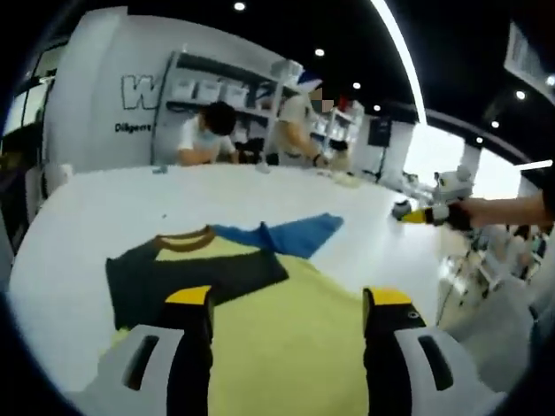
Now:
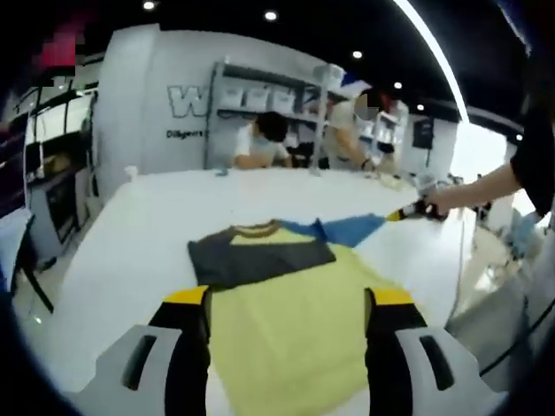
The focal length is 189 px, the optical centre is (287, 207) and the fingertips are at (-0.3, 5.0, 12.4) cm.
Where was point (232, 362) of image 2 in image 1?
out of view
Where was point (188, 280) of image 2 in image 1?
[105, 310]
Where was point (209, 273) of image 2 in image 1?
[128, 303]
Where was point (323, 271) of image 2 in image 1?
[273, 293]
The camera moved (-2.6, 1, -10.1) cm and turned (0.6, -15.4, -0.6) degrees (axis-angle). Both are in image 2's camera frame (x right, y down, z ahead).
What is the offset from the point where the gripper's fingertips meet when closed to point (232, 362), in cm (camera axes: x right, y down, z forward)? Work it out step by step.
Match in image 1: out of view, so can't triangulate
Estimated depth ≈ 17.0 cm
Right of the camera ≈ -7.0 cm
Down from the camera ≈ 19.5 cm
Offset = (right, down, depth) - fingertips = (-7.0, 19.5, 17.0) - (-0.3, 5.0, 12.4) = (-6.7, 14.5, 4.6) cm
Would the fingertips close on that exact spot? no
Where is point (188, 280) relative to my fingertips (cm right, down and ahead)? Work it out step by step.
Match in image 1: (105, 310)
Lens distortion: too large to triangulate
Estimated depth ≈ 28.9 cm
Right of the camera ≈ -18.0 cm
Down from the camera ≈ 13.1 cm
Offset = (right, down, depth) - fingertips = (-18.0, 13.1, 28.9) - (-0.3, 5.0, 12.4) = (-17.7, 8.1, 16.5) cm
Would the fingertips close on that exact spot? no
